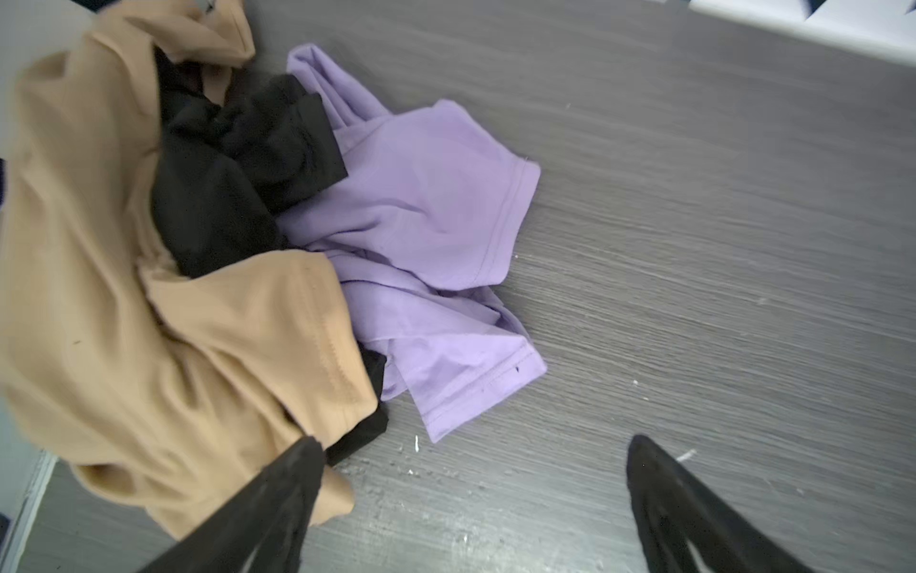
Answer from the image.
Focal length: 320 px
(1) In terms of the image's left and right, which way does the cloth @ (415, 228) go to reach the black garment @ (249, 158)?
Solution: left
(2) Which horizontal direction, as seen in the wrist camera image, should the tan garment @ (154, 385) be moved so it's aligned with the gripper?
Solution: right
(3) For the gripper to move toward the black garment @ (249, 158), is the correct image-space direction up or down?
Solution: up
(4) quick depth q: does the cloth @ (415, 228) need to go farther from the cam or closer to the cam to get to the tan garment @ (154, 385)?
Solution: closer
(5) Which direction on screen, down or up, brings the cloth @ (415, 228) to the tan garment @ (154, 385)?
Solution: down
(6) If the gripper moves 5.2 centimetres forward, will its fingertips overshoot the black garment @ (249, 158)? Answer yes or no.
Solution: no
